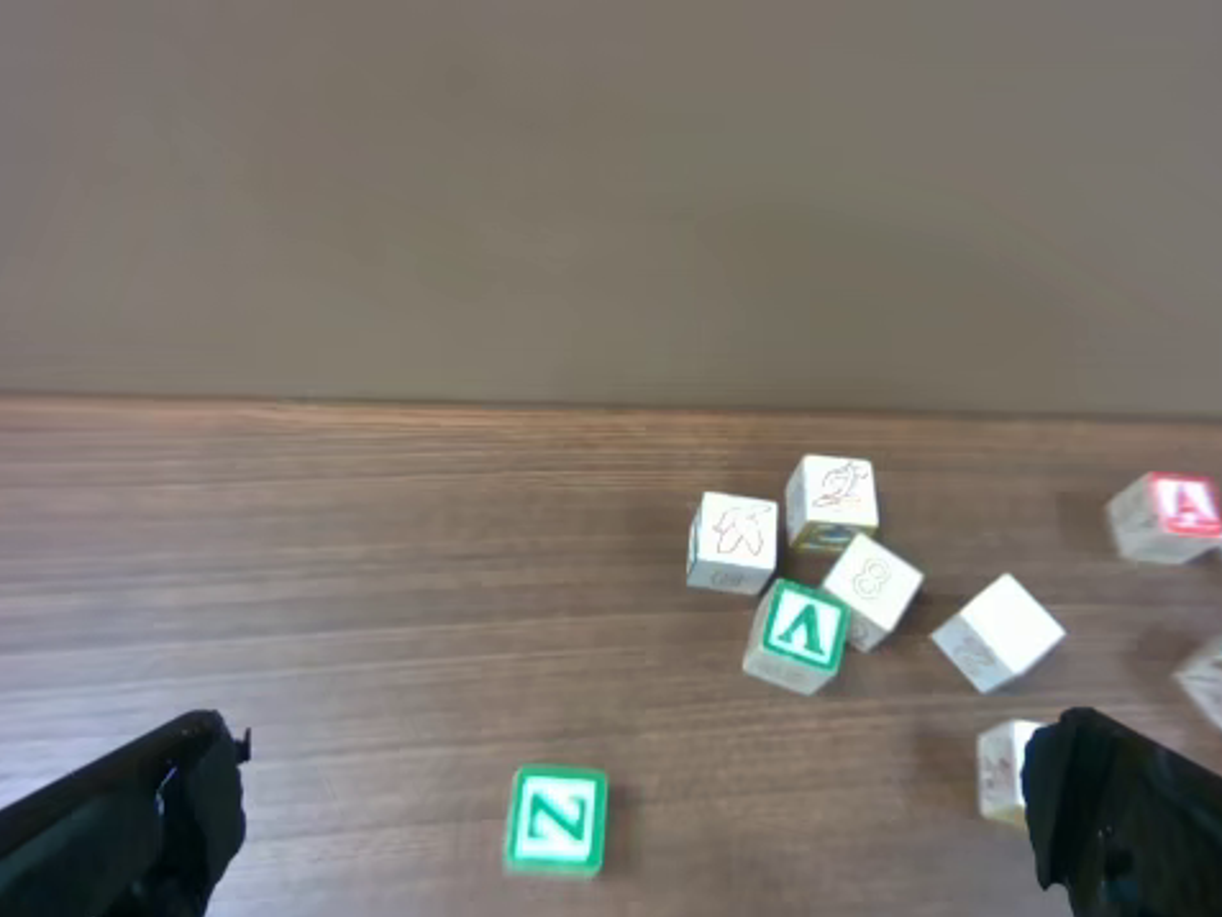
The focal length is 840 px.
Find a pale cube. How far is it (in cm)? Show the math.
Pixel: (869, 580)
Opposite edges: (830, 570), (900, 618)
Size in pixels = √((900 − 830)² + (618 − 570)²) = 85 px
Physical size ≈ 3.2 cm
Depth = focal length × physical size ÷ size in pixels = 840 × 3.2 ÷ 85 = 31.6 cm
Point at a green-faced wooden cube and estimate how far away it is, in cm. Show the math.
Pixel: (557, 803)
Opposite edges: (509, 817), (606, 825)
Size in pixels = √((606 − 509)² + (825 − 817)²) = 97 px
Physical size ≈ 3.2 cm
Depth = focal length × physical size ÷ size in pixels = 840 × 3.2 ÷ 97 = 27.7 cm
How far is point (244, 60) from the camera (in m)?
0.235
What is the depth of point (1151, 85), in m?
0.256
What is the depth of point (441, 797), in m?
0.296
